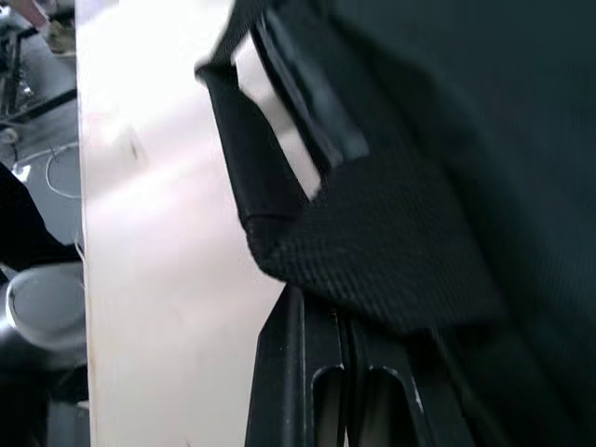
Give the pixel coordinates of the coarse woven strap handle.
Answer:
[372, 252]

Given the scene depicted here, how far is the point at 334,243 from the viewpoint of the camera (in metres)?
0.069

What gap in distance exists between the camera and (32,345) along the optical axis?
0.292 m

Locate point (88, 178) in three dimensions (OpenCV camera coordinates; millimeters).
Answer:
(-119, -25, 207)

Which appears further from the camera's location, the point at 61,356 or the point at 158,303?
the point at 61,356

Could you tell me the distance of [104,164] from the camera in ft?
0.686

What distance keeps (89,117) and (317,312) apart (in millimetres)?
230

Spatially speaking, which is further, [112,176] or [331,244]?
[112,176]

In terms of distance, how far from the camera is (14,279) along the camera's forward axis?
0.311 m

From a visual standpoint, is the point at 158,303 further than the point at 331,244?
Yes

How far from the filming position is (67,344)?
1.014ft

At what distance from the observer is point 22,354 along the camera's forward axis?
0.289 metres

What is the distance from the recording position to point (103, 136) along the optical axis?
22.0cm

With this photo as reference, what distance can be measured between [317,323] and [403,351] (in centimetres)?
1.5

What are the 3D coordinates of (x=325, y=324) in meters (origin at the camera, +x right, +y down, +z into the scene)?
(0.005, 0.018, 0.063)

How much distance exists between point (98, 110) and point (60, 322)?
0.197 m

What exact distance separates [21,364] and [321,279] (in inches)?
13.17

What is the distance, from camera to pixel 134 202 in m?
0.193
